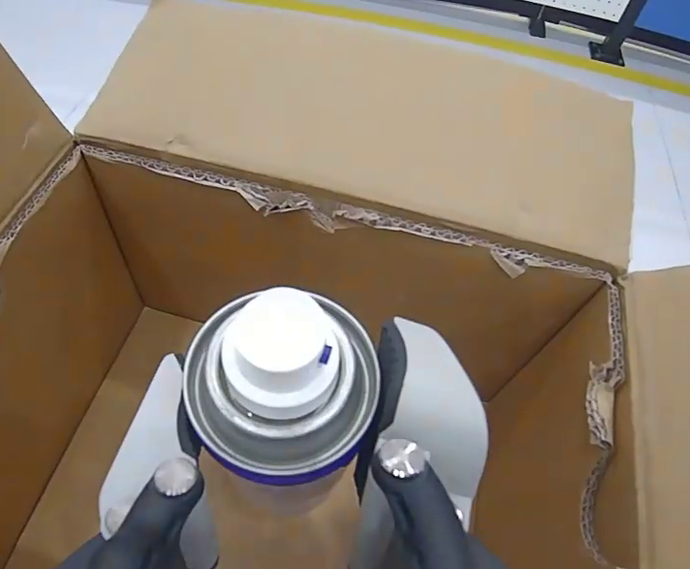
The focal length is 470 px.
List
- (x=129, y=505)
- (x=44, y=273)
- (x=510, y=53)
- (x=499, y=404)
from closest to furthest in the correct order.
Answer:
(x=129, y=505), (x=44, y=273), (x=499, y=404), (x=510, y=53)

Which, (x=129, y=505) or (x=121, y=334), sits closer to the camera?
(x=129, y=505)

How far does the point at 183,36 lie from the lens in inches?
11.83

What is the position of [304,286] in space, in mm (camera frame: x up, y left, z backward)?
(-6, 28, -314)

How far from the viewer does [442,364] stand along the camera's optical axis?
4.03 inches

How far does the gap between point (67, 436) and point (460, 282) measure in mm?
281

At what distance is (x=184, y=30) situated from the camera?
303mm

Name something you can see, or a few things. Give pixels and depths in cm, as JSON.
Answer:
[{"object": "box walls", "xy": [374, 283], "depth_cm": 29.5}, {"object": "upright spray can", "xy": [277, 380], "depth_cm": 8.3}]

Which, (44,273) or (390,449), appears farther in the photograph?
(44,273)

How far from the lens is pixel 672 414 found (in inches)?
7.79

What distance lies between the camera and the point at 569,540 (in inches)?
8.05

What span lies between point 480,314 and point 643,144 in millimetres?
1838

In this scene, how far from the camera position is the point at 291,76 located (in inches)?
11.29

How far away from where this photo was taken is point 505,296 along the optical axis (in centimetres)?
27.7

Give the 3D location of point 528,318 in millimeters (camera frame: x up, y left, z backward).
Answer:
(-23, -108, -286)

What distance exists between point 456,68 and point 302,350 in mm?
264

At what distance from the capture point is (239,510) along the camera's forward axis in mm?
294

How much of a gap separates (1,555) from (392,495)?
0.996 ft
